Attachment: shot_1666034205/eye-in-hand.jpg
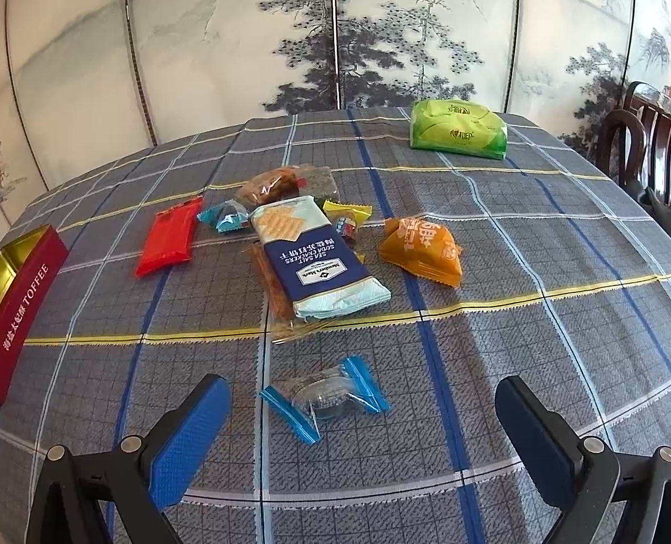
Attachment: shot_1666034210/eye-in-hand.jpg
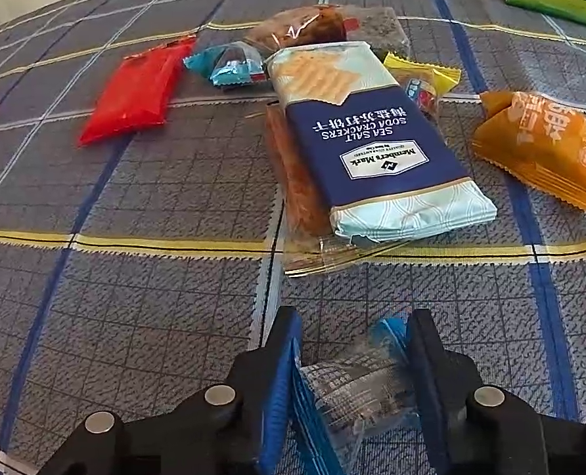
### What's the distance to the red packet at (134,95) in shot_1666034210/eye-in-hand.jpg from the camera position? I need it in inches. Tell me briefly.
The red packet at (134,95) in shot_1666034210/eye-in-hand.jpg sits about 9.0 inches away.

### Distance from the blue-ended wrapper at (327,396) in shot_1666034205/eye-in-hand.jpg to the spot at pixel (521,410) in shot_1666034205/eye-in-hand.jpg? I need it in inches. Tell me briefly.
That's roughly 3.7 inches.

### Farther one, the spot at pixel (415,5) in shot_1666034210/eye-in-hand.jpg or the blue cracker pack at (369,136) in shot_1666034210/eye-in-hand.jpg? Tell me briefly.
My answer is the spot at pixel (415,5) in shot_1666034210/eye-in-hand.jpg.

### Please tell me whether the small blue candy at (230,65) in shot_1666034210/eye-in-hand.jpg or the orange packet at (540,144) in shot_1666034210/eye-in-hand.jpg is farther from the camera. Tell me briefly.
The small blue candy is further.

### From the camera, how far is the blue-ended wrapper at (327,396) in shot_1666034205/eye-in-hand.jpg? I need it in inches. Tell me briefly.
That's 5.8 inches.

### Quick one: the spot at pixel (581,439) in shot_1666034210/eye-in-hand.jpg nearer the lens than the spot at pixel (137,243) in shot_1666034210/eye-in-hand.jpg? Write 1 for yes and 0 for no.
1

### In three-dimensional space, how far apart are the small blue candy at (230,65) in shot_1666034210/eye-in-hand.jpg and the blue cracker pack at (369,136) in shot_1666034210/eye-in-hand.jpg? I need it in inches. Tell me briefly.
About 4.5 inches apart.

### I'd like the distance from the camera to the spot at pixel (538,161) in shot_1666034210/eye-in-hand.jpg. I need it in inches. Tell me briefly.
5.7 inches or so.

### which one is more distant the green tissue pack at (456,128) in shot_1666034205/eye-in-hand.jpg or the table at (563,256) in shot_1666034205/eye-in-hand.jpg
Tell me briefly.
The farther one is the green tissue pack.

